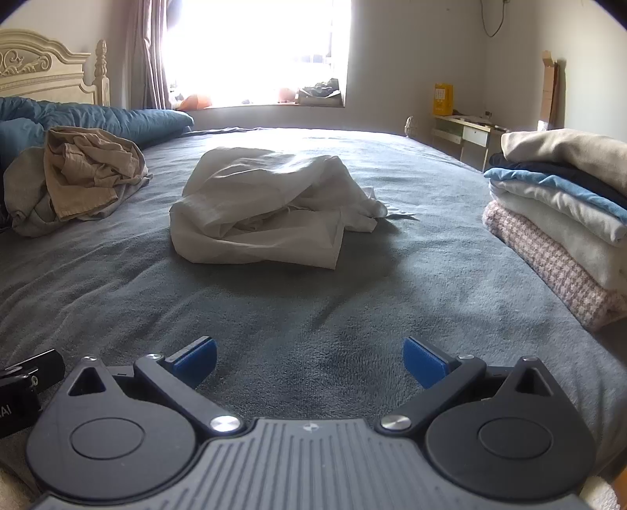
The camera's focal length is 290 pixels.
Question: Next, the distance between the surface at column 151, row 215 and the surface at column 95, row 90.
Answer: Around 1715 millimeters

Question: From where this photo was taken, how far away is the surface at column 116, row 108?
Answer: Around 1013 millimeters

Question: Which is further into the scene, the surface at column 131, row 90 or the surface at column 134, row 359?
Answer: The surface at column 131, row 90

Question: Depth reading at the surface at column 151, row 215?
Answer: Around 466 millimeters

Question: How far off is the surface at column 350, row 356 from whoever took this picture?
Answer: Around 226 millimeters

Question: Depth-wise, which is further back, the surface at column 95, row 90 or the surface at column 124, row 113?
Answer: The surface at column 95, row 90

